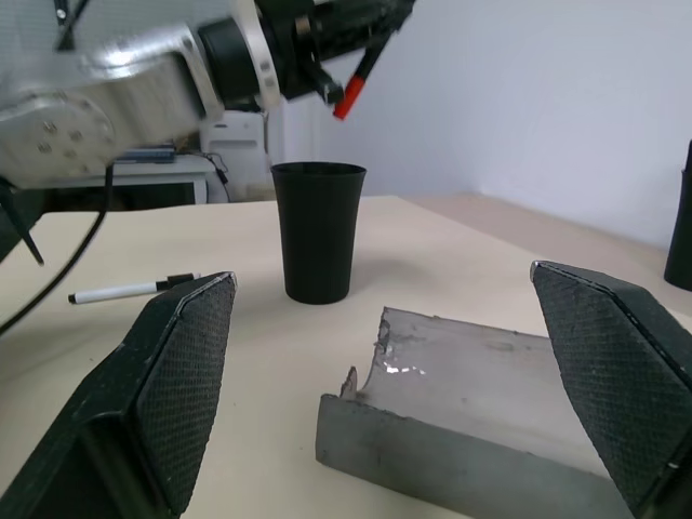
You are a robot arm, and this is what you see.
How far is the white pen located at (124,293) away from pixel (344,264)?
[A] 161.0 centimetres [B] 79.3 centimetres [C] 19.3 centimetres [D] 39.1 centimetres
C
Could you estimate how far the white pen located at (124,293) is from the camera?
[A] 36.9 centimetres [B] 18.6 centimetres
A
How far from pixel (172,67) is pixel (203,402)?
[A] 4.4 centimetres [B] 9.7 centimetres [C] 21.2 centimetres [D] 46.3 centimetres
C
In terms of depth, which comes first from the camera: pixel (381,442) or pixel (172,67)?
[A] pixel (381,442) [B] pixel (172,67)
A
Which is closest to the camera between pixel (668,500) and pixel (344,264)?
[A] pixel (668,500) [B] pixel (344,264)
A
